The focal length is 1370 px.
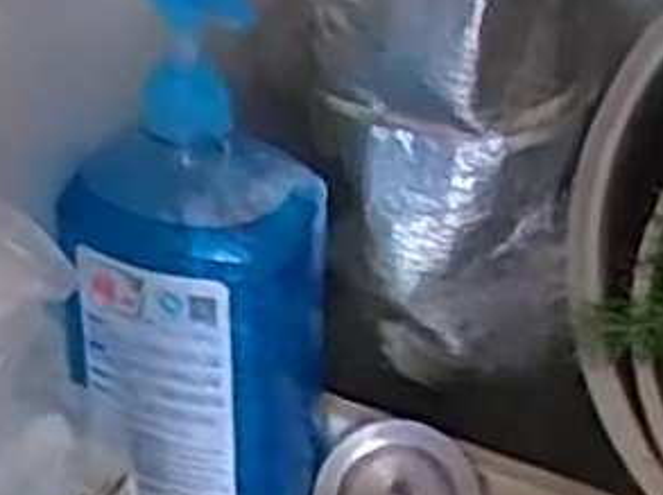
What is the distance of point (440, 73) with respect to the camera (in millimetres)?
621

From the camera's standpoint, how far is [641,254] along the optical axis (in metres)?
0.65

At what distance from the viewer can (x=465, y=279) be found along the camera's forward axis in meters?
0.69

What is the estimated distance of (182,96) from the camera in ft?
1.87

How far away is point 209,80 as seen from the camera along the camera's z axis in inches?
22.52

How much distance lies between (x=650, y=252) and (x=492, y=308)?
3.77 inches

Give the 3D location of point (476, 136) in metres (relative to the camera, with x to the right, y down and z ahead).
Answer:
(0.067, -0.052, 0.634)

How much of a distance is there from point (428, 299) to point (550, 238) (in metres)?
0.07

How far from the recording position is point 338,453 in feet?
2.24

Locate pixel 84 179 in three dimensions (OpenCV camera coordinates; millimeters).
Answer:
(-107, -30, 614)

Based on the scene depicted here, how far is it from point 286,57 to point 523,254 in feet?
0.57

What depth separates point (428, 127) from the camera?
2.111 feet

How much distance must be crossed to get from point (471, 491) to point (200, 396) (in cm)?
15.6

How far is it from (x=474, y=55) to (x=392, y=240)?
112 millimetres

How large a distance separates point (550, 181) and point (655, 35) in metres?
0.09

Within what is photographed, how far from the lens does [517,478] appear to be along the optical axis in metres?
0.68

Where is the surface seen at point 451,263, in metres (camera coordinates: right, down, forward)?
(0.060, 0.008, 0.678)

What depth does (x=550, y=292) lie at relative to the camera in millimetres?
707
